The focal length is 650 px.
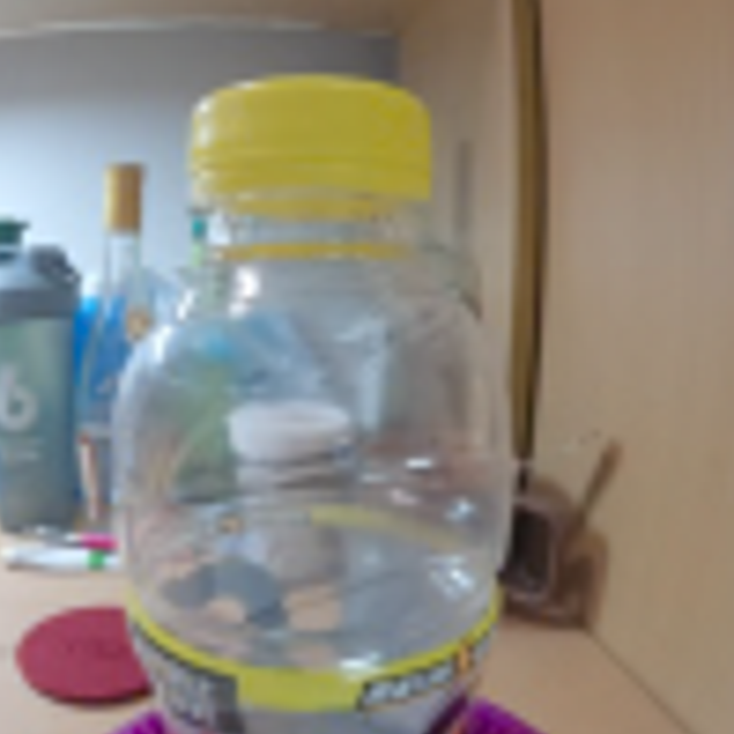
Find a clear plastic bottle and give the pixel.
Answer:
(315,544)

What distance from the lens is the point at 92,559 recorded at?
0.416m

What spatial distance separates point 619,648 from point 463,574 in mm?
321

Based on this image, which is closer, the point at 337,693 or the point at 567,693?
the point at 337,693

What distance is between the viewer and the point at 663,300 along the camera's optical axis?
1.047 feet

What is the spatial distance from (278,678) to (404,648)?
17 mm

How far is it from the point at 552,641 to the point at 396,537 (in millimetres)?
338

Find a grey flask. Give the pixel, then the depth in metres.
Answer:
(25, 374), 0.433 metres

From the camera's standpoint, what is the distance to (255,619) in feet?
0.246

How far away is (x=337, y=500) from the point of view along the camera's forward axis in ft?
0.248

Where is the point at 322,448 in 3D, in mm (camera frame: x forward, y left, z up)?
(75, 5, -9)

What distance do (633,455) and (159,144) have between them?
0.612 m

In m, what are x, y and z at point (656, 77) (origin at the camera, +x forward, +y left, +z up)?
(0.305, -0.160, 0.163)

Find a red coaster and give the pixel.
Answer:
(85, 663)

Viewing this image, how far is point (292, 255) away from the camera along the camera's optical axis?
8.6cm

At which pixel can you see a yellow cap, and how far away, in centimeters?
(315, 151), 8.2 centimeters

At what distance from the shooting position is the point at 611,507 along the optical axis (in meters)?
0.362

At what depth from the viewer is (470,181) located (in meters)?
0.499

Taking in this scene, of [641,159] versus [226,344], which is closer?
[226,344]

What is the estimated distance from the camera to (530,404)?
45.7 cm
